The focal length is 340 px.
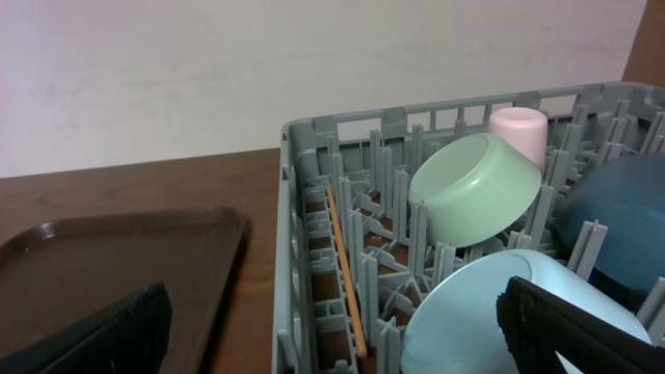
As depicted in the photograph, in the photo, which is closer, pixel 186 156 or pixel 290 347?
pixel 290 347

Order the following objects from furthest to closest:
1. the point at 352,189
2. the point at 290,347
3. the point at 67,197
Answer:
the point at 67,197, the point at 352,189, the point at 290,347

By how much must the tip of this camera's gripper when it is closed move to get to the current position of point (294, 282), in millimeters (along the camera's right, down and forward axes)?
(-23, 30, 131)

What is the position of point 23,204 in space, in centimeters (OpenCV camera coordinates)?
(-51.4, 3.1, 56.1)

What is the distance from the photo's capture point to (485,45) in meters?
0.552

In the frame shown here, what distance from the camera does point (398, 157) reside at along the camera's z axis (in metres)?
0.474

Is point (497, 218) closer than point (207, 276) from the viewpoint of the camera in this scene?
Yes

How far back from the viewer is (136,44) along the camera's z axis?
0.530 meters

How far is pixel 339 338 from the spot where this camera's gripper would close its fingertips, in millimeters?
202

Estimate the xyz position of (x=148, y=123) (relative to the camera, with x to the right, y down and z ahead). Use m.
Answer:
(-0.315, -0.109, 0.583)

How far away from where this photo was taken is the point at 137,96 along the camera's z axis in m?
0.564

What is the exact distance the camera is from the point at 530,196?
273mm

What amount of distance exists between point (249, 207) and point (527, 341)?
0.435 meters

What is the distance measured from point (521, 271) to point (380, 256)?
167 mm

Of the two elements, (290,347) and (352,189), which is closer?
(290,347)

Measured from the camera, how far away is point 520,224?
0.978 feet

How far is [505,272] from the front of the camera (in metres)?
0.187

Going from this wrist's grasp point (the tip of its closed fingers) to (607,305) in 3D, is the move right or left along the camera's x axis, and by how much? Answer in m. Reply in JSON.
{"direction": "right", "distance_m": 0.127}

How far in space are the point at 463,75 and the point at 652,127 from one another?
0.852ft

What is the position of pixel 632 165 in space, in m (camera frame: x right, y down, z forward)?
(0.246, -0.016, 0.271)

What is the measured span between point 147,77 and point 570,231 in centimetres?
61.0

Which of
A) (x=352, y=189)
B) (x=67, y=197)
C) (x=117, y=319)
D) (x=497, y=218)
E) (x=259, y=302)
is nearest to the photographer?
(x=117, y=319)

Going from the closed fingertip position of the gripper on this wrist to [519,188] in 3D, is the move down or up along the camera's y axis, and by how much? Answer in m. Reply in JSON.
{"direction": "up", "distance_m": 0.032}

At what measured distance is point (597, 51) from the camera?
564mm

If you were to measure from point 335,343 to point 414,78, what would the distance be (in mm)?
452

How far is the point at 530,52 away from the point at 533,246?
16.20 inches

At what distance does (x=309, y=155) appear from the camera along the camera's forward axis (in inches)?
18.37
